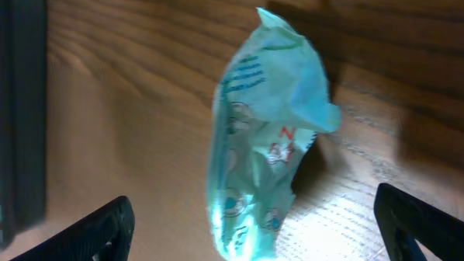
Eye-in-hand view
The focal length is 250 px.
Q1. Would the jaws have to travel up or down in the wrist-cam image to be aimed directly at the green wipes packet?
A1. up

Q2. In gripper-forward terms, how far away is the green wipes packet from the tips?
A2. 0.7in

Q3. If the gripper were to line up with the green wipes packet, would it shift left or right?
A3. right

